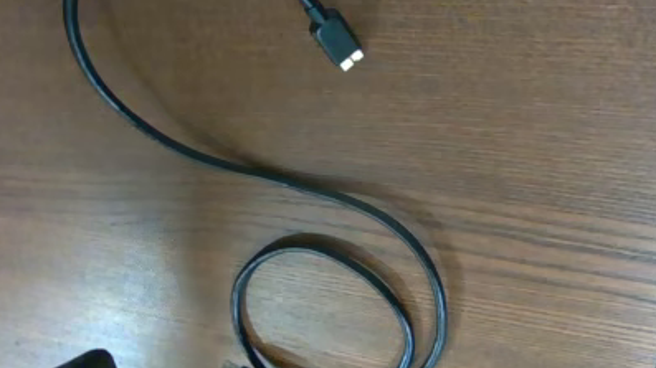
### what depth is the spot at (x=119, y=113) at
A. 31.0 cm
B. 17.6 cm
A

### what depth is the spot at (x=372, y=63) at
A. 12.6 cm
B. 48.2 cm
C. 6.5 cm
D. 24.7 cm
D

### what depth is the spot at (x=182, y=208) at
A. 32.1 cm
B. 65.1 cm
A

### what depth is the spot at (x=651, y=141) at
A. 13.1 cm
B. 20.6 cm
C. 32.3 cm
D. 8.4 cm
B

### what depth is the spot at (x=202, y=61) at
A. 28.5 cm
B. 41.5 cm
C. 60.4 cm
A

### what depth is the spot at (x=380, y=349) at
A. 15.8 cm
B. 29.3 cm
B

